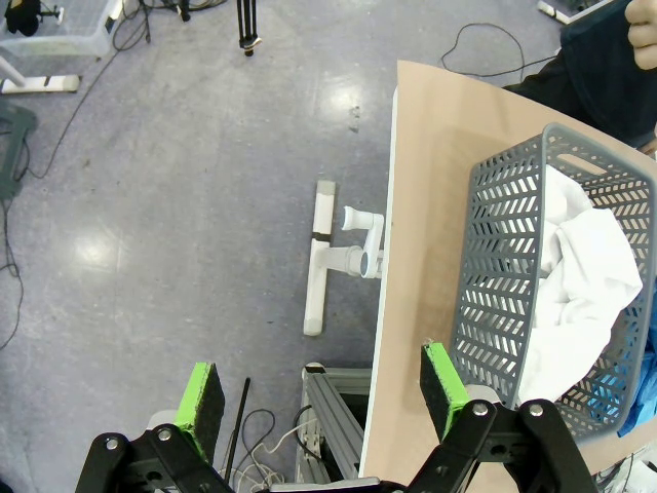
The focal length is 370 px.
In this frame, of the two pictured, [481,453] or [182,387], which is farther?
[182,387]

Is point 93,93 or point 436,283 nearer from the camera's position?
point 436,283

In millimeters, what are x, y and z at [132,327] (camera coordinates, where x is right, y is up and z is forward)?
(-667, -263, 1121)

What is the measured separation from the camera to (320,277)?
1.212 m

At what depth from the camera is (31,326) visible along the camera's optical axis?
1.029m

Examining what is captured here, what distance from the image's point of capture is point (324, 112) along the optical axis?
1.245m

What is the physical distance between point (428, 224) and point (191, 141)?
3.340 ft

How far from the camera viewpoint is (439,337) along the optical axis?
15.07 inches

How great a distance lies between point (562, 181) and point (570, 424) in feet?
0.909

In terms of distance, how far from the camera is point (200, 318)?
46.03 inches

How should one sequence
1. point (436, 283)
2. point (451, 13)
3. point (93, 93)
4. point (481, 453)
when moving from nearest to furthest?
point (481, 453) < point (436, 283) < point (93, 93) < point (451, 13)

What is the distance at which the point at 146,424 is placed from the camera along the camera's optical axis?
3.698 ft

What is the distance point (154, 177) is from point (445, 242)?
1.055 meters

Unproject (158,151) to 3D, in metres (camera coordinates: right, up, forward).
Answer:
(-0.576, 0.330, 1.131)

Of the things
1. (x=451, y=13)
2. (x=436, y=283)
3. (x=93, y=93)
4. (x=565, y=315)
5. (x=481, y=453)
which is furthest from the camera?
(x=451, y=13)

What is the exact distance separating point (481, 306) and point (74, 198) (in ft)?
4.216

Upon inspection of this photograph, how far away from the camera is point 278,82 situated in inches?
47.66

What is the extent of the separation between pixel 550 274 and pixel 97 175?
51.18 inches

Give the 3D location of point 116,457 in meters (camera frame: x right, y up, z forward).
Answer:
(-0.055, -0.054, 0.074)

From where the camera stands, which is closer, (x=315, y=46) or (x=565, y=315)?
(x=565, y=315)

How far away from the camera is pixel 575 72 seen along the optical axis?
611 mm

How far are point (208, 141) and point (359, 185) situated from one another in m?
0.539

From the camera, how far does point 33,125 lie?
39.91 inches
